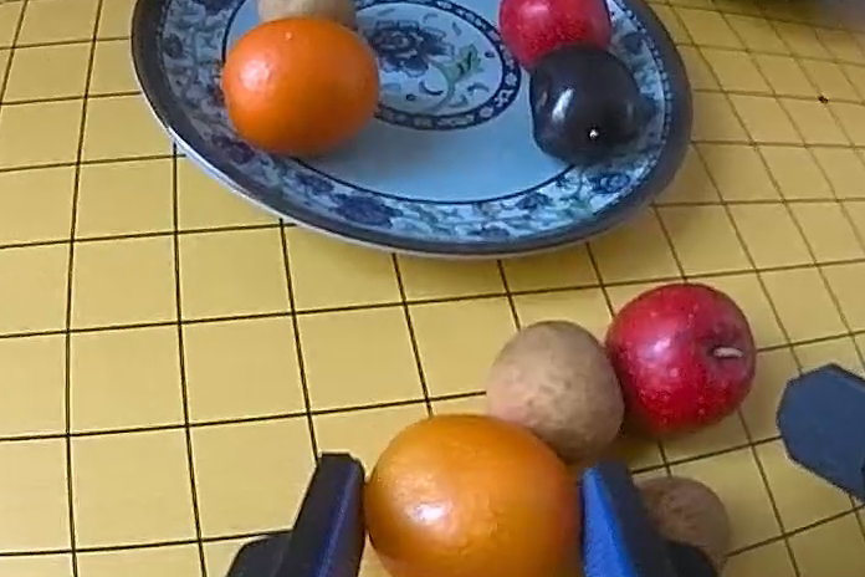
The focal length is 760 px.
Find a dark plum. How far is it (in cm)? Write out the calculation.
Pixel: (587, 103)
Opposite edges: (553, 51), (613, 158)
Span in pixels = sqrt((613 - 553)^2 + (158 - 51)^2) = 123 px
Actual span: about 2.9 cm
Depth = focal length * actual span / span in pixels = 760 * 2.9 / 123 = 17.9 cm
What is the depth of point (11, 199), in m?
0.150
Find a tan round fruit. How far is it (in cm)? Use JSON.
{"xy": [553, 391], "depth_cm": 13.2}
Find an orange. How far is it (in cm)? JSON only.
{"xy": [472, 514], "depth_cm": 10.8}
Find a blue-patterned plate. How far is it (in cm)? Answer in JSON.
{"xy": [448, 229], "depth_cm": 16.2}
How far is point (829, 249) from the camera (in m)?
0.202
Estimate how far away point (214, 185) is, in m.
0.165
